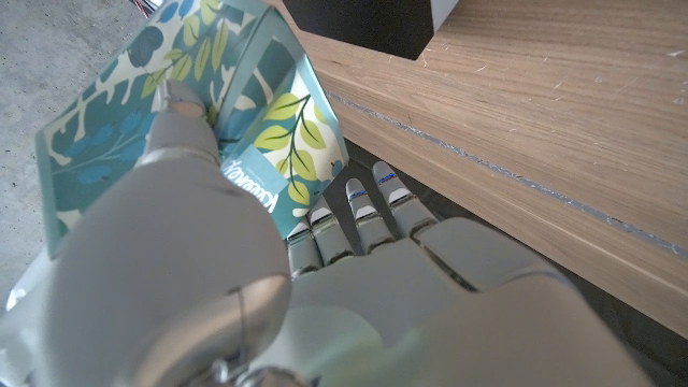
Depth difference? the spot at pixel (539,249) vs. the spot at pixel (490,175).
1. 17.4 centimetres 2. 11.8 centimetres
-> 2
distance from the spot at pixel (352,72) to the spot at pixel (476,98)?
1. 17.0 centimetres 2. 24.6 centimetres 3. 35.5 centimetres
-> 2
What's the z-distance of the spot at pixel (476,98) from the camera?
1. 62.6 centimetres 2. 30.7 centimetres
-> 2
What depth does the camera see the spot at pixel (610,56) at?
1. 7.5 centimetres 2. 4.8 centimetres 3. 11.7 centimetres 4. 18.3 centimetres
-> 4
Let me know the depth of the spot at pixel (352,72).
1. 24.7 centimetres 2. 13.0 centimetres 3. 46.9 centimetres 4. 89.1 centimetres
-> 3
distance from camera to the spot at pixel (596,88)?
1. 20.6 centimetres 2. 37.6 centimetres 3. 68.6 centimetres
-> 1
What is the depth value of the spot at pixel (329,45)?
1. 44.9 centimetres 2. 115.2 centimetres 3. 71.9 centimetres
-> 1
